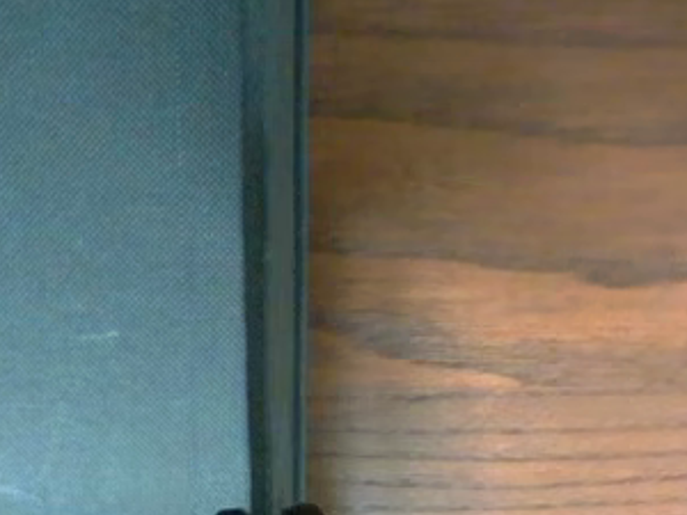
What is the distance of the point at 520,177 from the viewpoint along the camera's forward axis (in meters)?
0.142

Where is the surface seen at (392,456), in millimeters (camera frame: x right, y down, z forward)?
(10, 40, 150)

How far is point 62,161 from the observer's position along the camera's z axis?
0.133 m

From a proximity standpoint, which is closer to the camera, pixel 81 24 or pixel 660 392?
pixel 81 24

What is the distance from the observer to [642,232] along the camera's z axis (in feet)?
0.475

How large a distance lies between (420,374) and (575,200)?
4.4cm

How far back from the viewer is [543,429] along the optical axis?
15.0 centimetres

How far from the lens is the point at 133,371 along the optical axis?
14.1 centimetres

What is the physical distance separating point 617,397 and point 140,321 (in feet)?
0.306

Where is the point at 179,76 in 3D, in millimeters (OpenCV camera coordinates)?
(-29, -32, 132)

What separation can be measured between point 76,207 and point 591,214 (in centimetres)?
9.6

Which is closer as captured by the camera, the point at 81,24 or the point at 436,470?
the point at 81,24

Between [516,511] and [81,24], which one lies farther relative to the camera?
[516,511]

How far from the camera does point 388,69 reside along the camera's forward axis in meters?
0.138

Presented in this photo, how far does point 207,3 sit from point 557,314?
0.284ft

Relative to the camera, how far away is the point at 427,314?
5.73 inches

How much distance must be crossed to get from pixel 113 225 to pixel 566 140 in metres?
0.085

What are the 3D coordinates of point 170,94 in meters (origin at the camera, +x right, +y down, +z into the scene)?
(-0.031, -0.029, 0.132)

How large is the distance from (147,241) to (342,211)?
3.7 cm

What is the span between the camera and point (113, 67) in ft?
0.430

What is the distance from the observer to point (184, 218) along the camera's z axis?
0.136 metres
